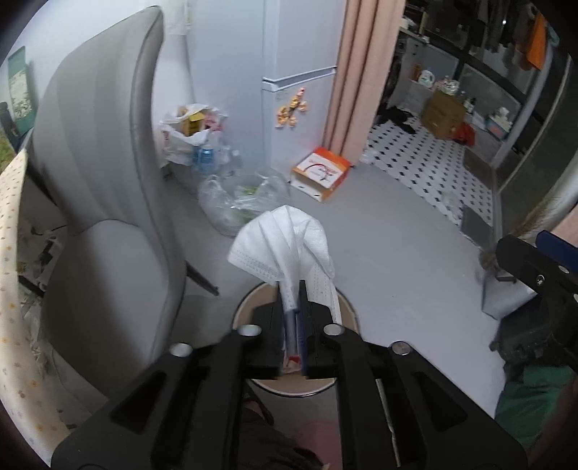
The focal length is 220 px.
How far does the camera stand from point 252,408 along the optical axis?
53.6cm

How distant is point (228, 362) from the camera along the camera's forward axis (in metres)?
0.061

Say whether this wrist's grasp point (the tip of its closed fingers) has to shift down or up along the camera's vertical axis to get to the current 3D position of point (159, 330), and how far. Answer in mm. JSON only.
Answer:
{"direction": "down", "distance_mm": 154}

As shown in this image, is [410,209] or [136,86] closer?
[136,86]

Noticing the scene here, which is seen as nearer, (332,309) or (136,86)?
(332,309)

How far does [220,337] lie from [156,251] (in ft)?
1.725

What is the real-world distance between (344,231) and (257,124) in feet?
2.000

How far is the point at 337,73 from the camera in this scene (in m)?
0.841

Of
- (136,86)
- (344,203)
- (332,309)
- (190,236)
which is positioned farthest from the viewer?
(344,203)

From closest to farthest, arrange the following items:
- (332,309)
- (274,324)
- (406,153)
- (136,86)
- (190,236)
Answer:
(274,324), (332,309), (136,86), (190,236), (406,153)

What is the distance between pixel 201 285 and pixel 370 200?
93.8 cm

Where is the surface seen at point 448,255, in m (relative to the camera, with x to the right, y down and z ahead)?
(0.876, 0.132, 0.990)

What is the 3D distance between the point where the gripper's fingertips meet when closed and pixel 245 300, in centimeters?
30.4

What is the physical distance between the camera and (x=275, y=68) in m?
0.571

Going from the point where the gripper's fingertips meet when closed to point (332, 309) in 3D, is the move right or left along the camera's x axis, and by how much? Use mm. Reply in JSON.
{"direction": "right", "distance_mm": 30}

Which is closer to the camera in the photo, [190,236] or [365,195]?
[190,236]

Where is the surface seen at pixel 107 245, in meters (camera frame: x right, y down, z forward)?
(-0.445, 0.034, 0.413)

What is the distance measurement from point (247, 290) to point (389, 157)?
1286mm

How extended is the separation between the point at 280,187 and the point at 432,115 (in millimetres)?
2027

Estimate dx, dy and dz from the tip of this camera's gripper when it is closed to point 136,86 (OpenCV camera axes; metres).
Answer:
(-0.176, -0.203, 0.040)

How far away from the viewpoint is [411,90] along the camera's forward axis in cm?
186.7

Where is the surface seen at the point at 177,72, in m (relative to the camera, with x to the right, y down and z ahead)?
(-0.529, -0.757, 0.761)

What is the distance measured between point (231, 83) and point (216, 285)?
31.80 inches

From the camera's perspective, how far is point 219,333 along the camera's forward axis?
738 millimetres

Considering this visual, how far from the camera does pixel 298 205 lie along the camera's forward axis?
108.3 cm

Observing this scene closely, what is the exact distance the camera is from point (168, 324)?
367 millimetres

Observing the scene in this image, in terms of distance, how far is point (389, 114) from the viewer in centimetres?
180.0
